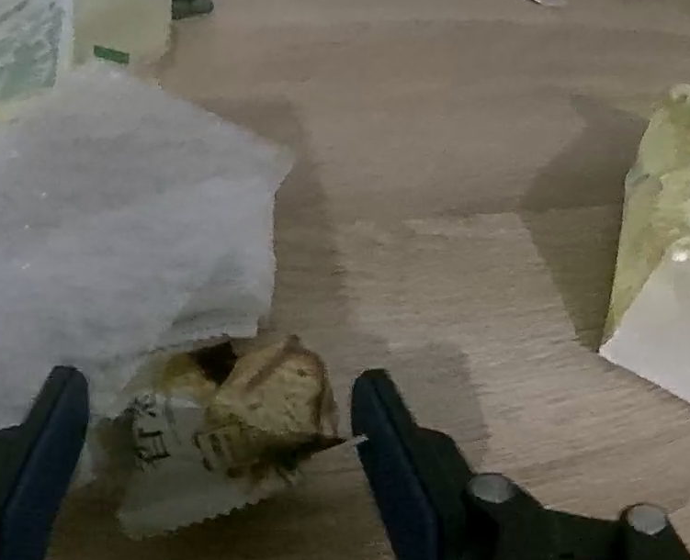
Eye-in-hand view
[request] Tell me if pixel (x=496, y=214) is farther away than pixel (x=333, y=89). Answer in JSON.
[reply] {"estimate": false}
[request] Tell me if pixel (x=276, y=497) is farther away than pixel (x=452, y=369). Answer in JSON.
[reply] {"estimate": false}
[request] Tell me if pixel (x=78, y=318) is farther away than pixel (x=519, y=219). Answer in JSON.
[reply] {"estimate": false}
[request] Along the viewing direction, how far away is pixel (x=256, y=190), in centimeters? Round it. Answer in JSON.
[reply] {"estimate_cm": 15}
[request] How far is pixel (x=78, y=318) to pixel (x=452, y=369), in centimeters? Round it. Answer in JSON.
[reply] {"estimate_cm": 10}
